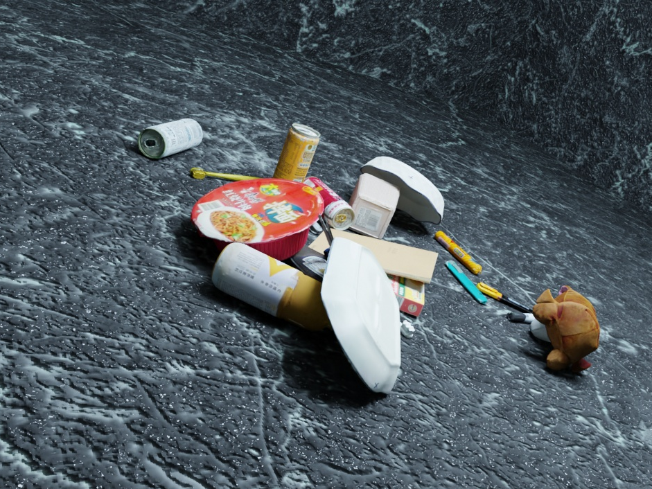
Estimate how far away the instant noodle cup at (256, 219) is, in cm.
94.1
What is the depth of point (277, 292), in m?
0.798
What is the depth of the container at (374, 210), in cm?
125.2
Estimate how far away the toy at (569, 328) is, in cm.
108.4
